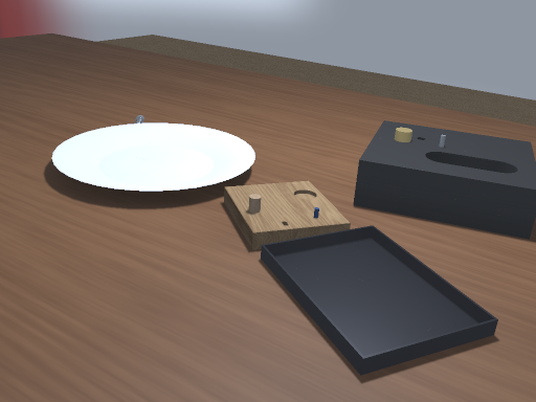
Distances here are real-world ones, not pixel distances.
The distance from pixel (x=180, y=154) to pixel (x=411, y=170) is 30.2 cm.
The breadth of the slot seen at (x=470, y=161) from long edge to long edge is 3.9 cm.
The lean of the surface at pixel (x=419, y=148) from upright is 90 deg.
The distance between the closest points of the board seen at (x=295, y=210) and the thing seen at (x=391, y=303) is 0.5 cm.
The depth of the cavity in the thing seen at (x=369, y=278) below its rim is 1.2 cm.
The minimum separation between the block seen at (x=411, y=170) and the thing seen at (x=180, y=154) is 12.7 cm.
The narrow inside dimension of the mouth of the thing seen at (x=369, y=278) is 11.6 cm.
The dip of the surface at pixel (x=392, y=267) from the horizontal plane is 0 deg.
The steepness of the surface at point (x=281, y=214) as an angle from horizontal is 0 deg.
